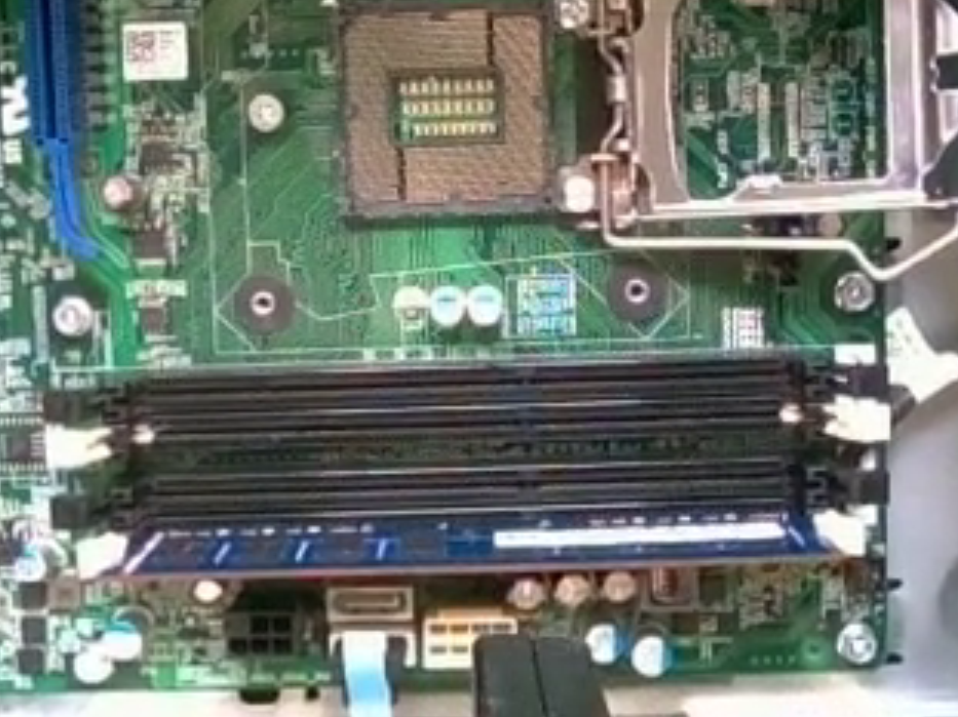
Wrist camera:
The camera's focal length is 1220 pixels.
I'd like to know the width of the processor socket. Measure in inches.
1.6 inches

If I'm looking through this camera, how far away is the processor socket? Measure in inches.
9.5 inches

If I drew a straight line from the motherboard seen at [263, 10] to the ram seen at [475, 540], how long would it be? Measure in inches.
4.4 inches

